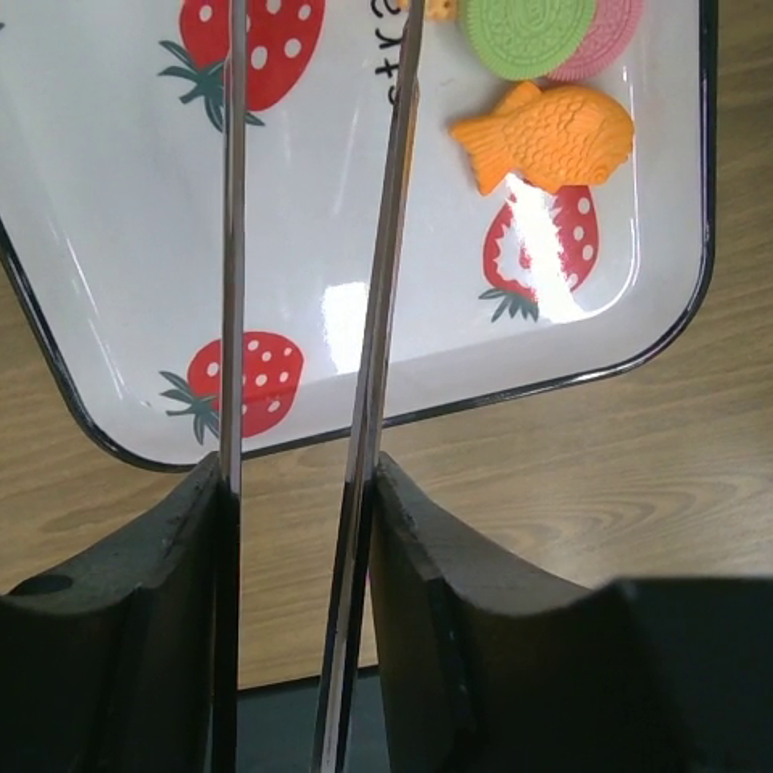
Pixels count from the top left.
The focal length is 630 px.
(1) With col = 1 - int(2 * x / width), which index would the green cookie at pixel [522, 39] get, column 0 or column 1?
Solution: column 0
(2) When the gripper slides sideways to push the green cookie at pixel [522, 39], which side of the gripper leads, left or right, from the camera's view?
Solution: right
